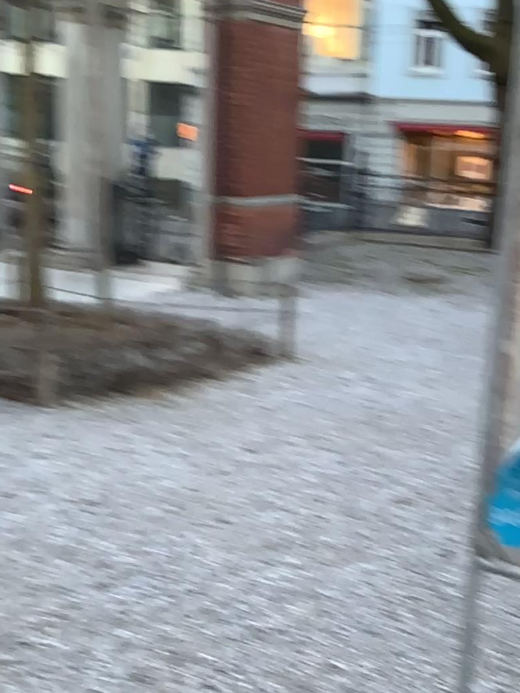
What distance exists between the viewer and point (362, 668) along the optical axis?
3227 millimetres

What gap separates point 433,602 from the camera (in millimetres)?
3743

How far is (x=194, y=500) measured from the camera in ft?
15.6

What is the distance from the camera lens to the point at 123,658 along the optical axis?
10.7 ft

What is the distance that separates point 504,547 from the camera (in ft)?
4.98

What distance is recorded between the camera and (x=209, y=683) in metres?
3.11

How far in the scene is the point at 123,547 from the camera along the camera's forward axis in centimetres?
418

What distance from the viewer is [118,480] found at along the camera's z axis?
500 centimetres
